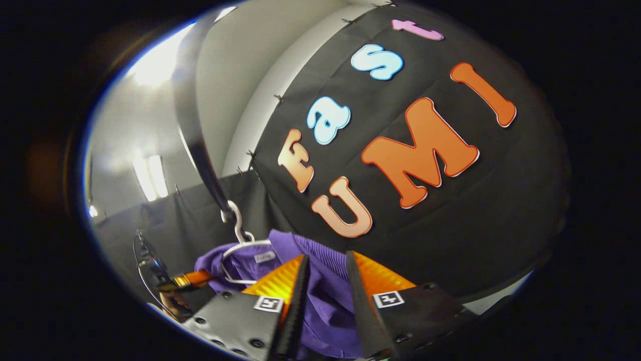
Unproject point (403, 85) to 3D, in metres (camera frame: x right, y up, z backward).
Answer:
(0.309, 0.420, -0.436)

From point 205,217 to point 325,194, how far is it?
34.65 inches

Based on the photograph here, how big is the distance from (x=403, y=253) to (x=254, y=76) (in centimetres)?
225.6

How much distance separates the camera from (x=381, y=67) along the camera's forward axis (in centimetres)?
46.7

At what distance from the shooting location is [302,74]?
2.567ft

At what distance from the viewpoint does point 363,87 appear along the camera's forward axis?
56.2 centimetres

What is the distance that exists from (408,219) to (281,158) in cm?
79.2

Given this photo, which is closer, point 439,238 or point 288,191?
point 439,238

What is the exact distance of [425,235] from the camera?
0.496 meters

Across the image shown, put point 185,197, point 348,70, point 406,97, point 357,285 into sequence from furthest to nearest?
1. point 185,197
2. point 348,70
3. point 406,97
4. point 357,285

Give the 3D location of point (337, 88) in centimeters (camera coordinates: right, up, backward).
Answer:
(7.8, 52.9, -65.0)

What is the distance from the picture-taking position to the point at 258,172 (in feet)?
3.803

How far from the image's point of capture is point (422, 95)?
40.0 cm

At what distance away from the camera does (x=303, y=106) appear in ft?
2.652

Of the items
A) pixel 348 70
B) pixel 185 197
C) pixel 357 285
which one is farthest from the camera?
pixel 185 197

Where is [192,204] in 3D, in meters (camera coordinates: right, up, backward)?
(-0.935, -0.168, -0.872)

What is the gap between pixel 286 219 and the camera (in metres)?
1.034

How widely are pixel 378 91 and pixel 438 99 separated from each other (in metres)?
0.252

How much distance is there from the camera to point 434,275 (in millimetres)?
472

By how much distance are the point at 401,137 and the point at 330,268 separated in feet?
1.761

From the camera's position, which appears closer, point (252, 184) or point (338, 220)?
point (338, 220)

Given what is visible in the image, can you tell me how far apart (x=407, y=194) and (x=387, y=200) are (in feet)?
0.282

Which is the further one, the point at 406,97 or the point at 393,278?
the point at 406,97
